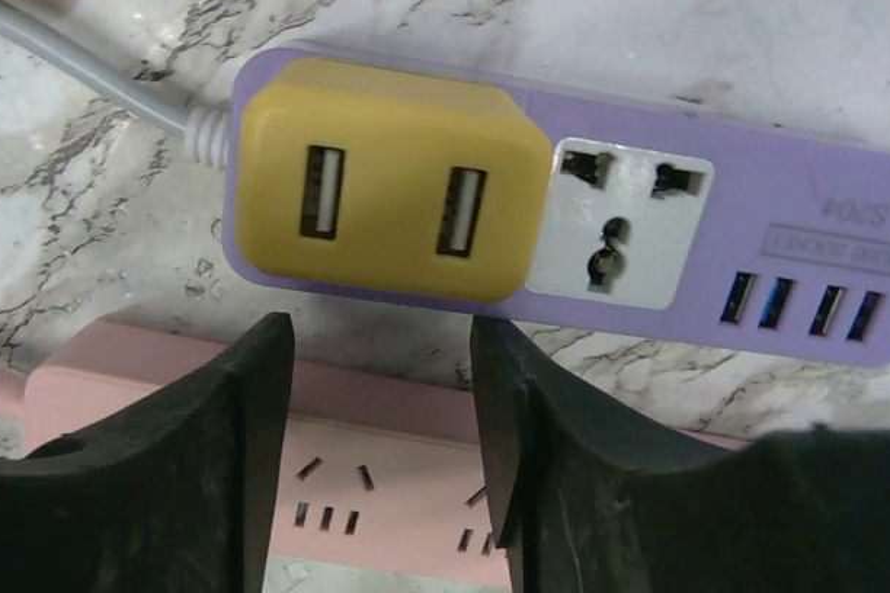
Carrying the purple power strip to the yellow adapter means a horizontal move to the left in the frame.
toward the purple power strip, the camera-relative depth direction for the yellow adapter: farther
